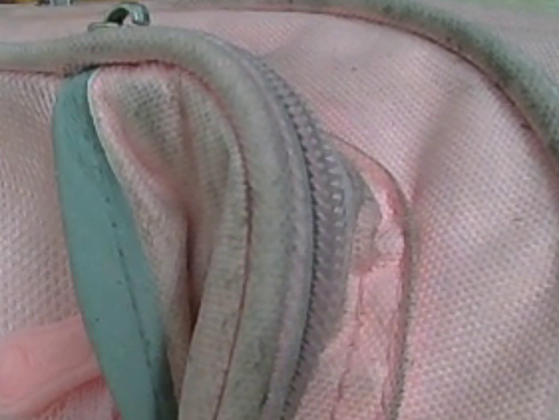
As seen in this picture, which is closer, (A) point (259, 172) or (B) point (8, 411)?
(A) point (259, 172)

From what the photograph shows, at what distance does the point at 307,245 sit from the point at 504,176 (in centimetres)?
4.0

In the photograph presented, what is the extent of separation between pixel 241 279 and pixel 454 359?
33mm

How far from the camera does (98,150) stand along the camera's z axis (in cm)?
11.0

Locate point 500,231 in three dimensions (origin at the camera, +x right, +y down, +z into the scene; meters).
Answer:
(0.030, 0.003, 0.113)

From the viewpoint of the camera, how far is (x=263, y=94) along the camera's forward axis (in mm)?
99

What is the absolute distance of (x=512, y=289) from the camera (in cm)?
10.9

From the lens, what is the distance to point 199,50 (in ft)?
0.342

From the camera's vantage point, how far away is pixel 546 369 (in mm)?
102

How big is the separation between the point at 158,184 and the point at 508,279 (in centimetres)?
5.0

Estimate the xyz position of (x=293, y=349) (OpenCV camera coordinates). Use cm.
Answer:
(0.1, 1.6, 8.7)

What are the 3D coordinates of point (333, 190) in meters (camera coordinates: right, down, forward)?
(0.006, -0.002, 0.096)

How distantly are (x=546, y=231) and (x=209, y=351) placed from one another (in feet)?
0.168

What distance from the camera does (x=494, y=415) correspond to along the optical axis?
0.101 metres

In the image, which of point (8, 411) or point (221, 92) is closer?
point (221, 92)

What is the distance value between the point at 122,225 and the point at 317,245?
0.101 ft

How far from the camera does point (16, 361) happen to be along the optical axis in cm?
12.4

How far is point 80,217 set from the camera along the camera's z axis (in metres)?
0.109

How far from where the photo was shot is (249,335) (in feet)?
0.282
